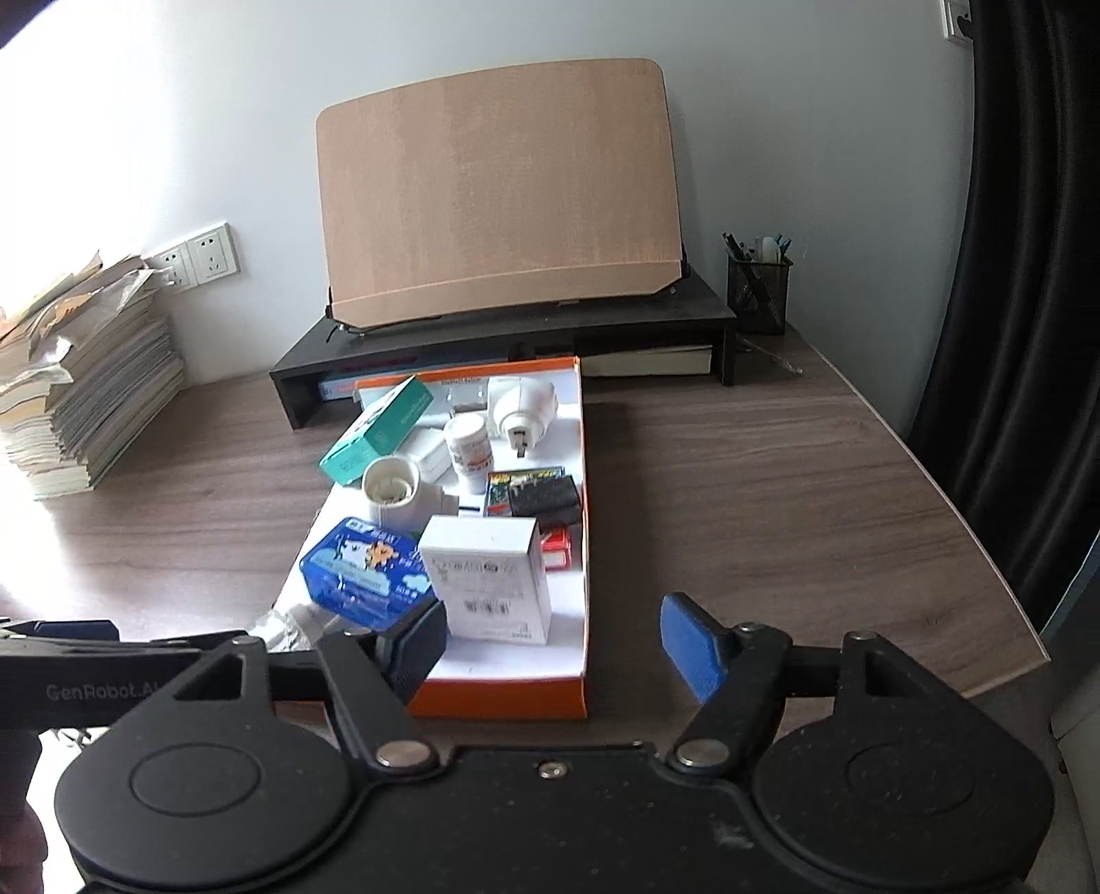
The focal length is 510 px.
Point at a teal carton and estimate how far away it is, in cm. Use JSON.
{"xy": [391, 417], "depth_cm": 41.2}
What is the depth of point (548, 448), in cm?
43.7
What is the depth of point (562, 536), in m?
0.326
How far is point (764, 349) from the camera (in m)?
0.566
